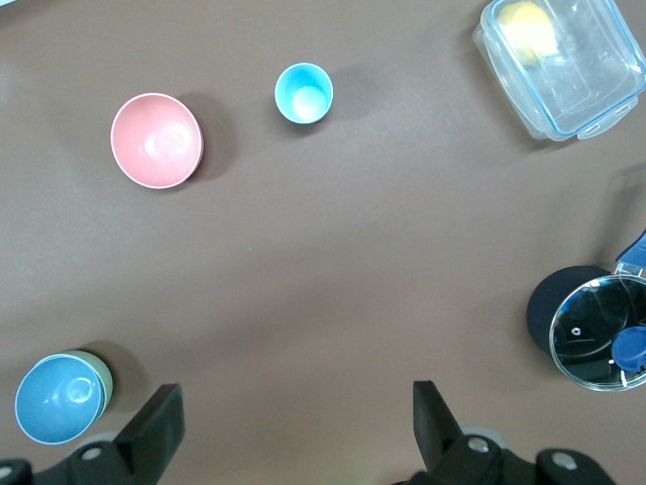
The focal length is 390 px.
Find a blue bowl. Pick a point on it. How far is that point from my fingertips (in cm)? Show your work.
Where the fingertips would meet: at (299, 386), depth ~ 16.4 cm
Blue bowl: at (59, 396), depth ~ 65.3 cm
Ahead = object depth - fingertip depth = 65.3 - 16.4 = 48.9 cm
Right of the fingertips ~ -43.9 cm
Down from the fingertips ~ 19.8 cm
Total distance = sqrt(ahead**2 + right**2 + down**2) = sqrt(48.9**2 + (-43.9)**2 + 19.8**2) = 68.6 cm
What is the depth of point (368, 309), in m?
0.631
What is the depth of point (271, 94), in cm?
58.1
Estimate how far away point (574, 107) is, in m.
0.517
